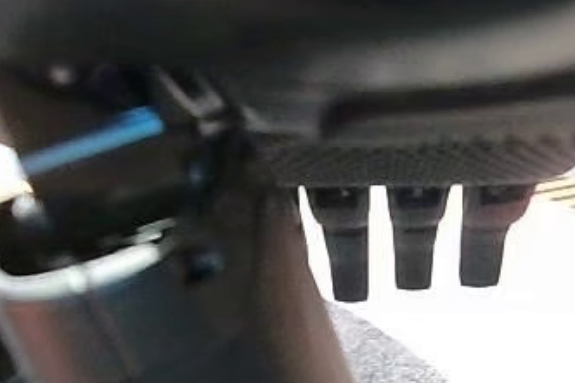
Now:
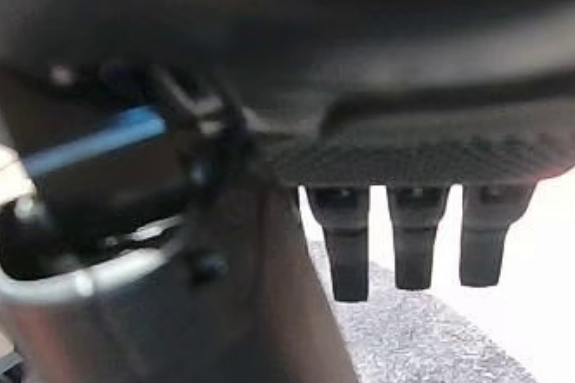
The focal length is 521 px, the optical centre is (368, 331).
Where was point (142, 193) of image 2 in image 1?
on the gripper
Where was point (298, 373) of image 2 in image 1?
on the gripper
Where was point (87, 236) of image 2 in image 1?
on the gripper
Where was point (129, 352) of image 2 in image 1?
on the gripper
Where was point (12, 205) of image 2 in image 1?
on the gripper
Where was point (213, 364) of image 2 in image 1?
on the gripper
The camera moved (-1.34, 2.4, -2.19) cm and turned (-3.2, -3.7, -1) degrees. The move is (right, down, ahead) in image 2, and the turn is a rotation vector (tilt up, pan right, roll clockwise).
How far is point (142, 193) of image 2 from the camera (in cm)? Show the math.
In image 1: it moves with the camera, so can't triangulate
Depth by eye ≈ 5.3 cm
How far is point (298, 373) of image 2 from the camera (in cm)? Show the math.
In image 1: it moves with the camera, so can't triangulate
Depth by eye ≈ 6.2 cm
